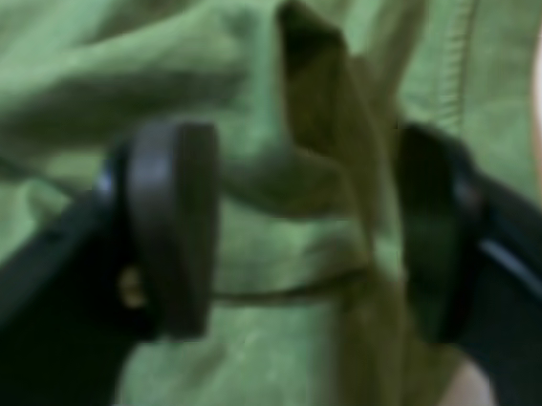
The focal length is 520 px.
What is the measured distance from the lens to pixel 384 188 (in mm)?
145

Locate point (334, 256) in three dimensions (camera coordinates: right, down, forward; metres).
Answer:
(0.017, 0.015, 0.142)

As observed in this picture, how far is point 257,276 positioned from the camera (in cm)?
14.8

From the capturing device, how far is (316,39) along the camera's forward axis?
0.14 meters

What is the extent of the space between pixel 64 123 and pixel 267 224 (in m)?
0.06

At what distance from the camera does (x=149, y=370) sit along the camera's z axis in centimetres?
16.6

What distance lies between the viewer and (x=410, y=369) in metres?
0.16

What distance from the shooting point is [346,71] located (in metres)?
0.14

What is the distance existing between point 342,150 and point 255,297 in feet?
0.16

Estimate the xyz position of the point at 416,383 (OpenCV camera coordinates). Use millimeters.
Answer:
(44, 55, 157)

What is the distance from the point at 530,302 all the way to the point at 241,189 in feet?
0.27

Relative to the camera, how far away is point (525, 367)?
0.08 meters

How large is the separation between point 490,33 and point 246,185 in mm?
86

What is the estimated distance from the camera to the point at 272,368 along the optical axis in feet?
0.51

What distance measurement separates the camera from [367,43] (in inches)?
5.81

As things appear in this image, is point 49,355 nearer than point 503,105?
Yes

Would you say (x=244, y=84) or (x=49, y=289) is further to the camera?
(x=244, y=84)

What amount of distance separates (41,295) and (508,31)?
14.4cm

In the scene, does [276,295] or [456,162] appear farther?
[276,295]

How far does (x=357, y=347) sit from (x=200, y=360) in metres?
0.05

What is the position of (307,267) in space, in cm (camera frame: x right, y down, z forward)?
(1.0, 1.8, 14.4)
